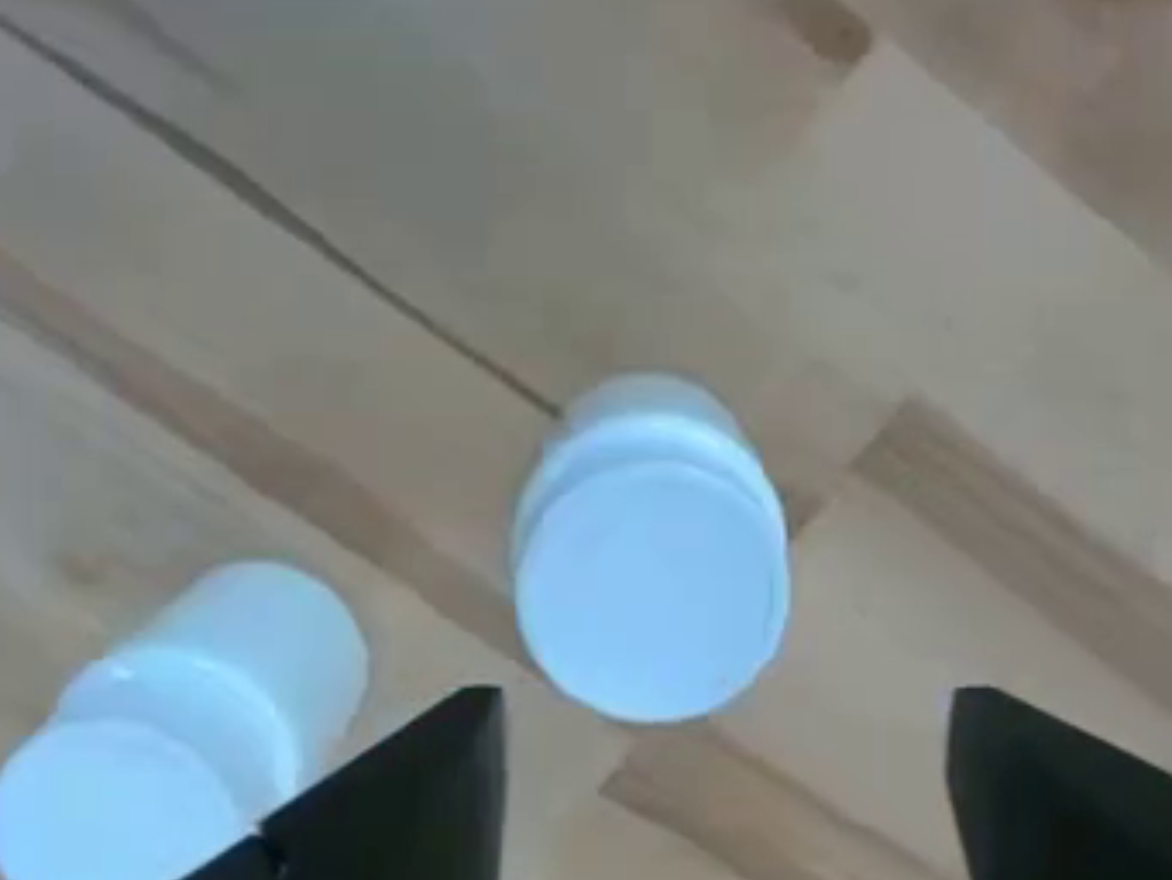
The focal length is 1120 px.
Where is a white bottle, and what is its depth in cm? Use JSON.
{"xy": [190, 733], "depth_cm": 15.4}
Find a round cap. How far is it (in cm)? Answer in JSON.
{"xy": [115, 816], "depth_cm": 15.3}
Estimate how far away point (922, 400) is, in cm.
20.8
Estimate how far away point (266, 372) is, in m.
0.206
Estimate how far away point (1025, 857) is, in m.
0.091
